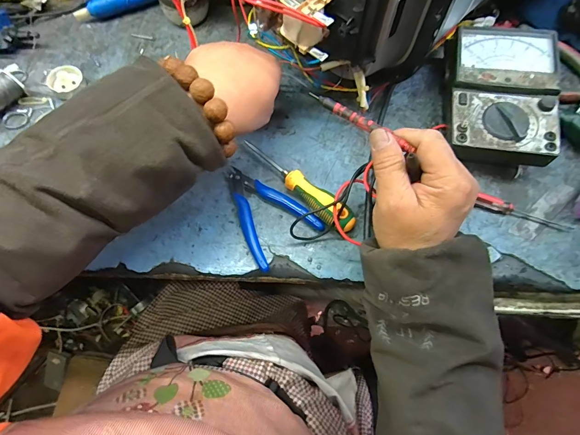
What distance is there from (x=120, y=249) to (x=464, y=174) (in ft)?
1.11

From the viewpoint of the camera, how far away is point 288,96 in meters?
0.45

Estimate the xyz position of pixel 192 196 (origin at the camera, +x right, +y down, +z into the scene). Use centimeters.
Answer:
(-10.9, -2.4, 40.1)

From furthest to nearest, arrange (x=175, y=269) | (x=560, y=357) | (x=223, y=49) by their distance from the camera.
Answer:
1. (x=560, y=357)
2. (x=175, y=269)
3. (x=223, y=49)

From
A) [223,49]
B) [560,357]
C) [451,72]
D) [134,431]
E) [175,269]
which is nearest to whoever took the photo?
[134,431]

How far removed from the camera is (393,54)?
0.38m

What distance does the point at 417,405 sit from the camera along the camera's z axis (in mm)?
283

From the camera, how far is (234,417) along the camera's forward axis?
1.018ft

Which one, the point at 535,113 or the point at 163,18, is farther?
the point at 163,18

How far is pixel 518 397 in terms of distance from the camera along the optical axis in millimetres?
1004

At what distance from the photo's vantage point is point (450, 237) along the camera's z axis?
29.4cm

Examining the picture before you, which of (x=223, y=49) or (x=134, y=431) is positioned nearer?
(x=134, y=431)

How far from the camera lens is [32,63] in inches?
18.41

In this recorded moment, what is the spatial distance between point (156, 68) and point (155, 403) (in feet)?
0.92

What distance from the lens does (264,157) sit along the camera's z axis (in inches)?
16.44

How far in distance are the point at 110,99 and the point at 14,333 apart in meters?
0.18

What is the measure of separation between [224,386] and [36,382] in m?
1.07

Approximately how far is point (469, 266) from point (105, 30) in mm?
541

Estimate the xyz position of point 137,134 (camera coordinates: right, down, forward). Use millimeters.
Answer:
(-111, -60, 259)

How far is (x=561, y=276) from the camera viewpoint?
0.37 m

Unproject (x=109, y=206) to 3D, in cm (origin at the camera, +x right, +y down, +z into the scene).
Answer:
(-13.2, -0.8, 26.1)

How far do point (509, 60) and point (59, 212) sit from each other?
1.586 ft

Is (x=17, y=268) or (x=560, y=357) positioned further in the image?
(x=560, y=357)
